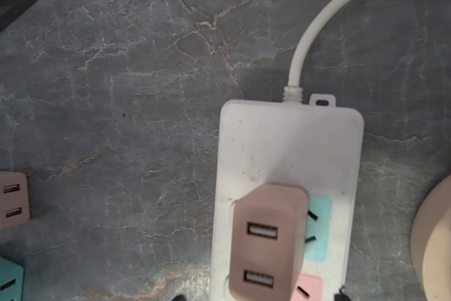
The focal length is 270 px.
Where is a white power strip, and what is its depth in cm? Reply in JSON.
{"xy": [284, 142], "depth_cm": 14.7}
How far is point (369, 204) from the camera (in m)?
0.168
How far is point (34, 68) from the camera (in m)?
0.212
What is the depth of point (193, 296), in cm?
19.9
